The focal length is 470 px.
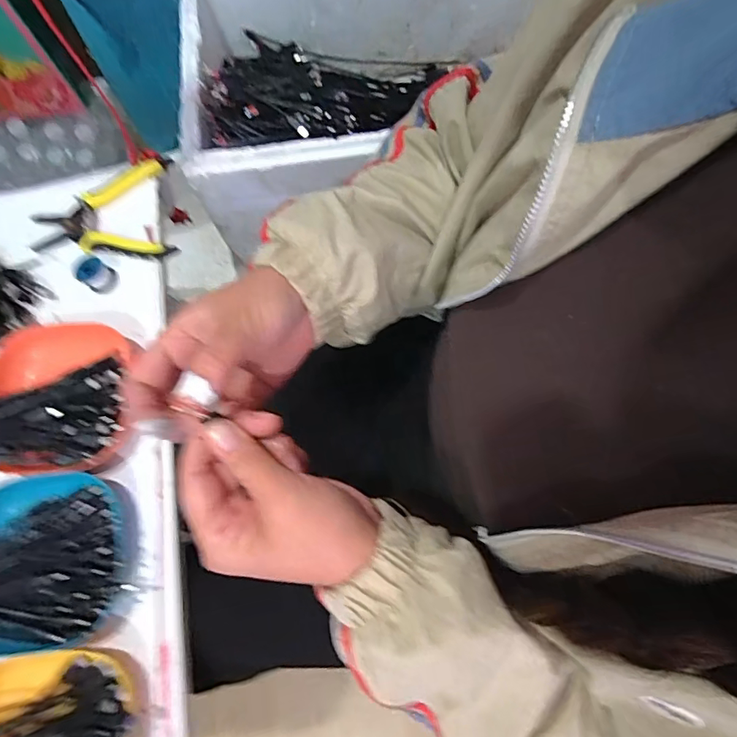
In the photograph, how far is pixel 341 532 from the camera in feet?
0.807

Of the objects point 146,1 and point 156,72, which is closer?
point 146,1

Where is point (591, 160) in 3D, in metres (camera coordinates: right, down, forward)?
(0.092, -0.085, 0.195)

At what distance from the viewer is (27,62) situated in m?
0.821

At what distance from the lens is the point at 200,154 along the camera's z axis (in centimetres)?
55.5

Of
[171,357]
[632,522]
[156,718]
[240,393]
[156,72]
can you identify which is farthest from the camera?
[156,72]

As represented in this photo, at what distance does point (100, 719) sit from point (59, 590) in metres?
0.099

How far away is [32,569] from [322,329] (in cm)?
31.4

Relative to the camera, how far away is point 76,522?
0.403 m

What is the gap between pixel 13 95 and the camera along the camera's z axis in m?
0.868

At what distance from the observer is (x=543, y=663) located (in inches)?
9.73

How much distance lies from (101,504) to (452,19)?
817 mm

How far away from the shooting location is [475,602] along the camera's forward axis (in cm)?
24.5

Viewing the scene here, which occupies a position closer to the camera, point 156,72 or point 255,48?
point 255,48

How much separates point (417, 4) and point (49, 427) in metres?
0.749

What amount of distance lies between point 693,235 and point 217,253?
100.4cm

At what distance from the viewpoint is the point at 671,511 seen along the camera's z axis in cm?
18.7

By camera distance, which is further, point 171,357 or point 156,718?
point 156,718

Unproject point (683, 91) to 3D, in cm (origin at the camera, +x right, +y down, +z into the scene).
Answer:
(11.4, -10.0, 17.1)

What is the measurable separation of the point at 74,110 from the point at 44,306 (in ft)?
2.132

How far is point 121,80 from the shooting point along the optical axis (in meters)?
0.781

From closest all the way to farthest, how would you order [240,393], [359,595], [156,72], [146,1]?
1. [359,595]
2. [240,393]
3. [146,1]
4. [156,72]

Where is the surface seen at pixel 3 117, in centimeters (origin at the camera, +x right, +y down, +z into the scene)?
(-70.0, -48.2, 91.3)
